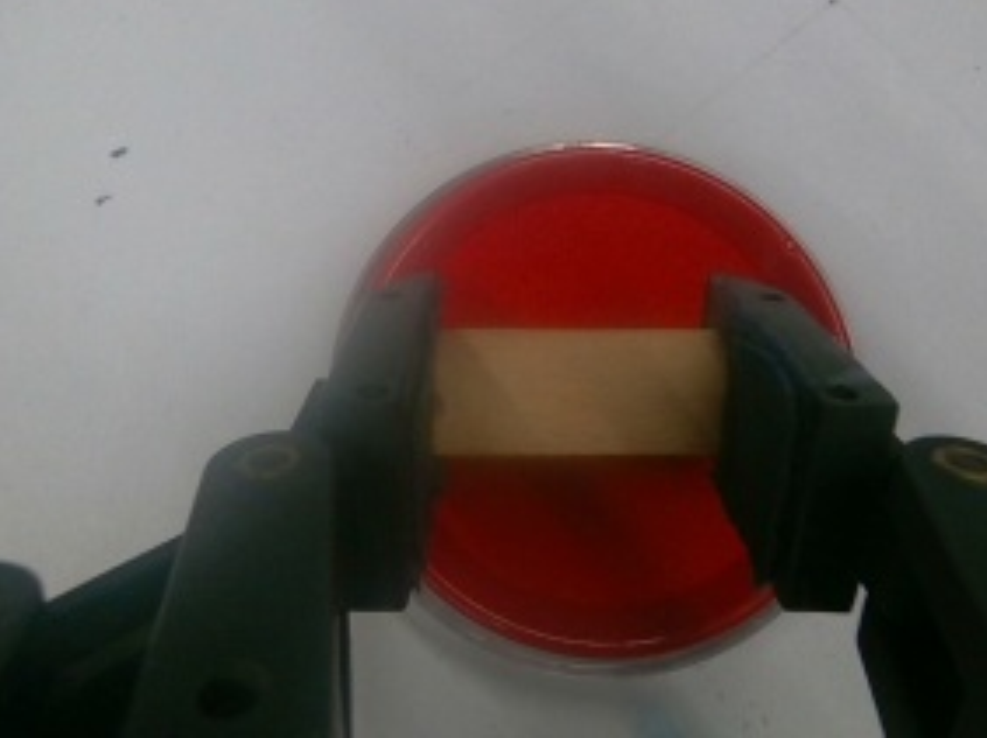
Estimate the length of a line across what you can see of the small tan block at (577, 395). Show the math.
Physical span ≈ 1.4 cm
Edges: (577, 330), (577, 456)
Span in the image = 456 - 330 = 126 px
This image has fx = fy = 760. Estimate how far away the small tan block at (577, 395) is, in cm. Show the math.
Depth = focal length · physical span / span in the image = 760 · 1.4 / 126 = 8.4 cm
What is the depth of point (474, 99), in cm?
13.7
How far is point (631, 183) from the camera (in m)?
0.12
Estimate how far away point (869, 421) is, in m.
0.07
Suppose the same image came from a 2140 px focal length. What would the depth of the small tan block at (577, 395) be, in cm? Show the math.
Depth = focal length · physical span / span in the image = 2140 · 1.4 / 126 = 23.8 cm
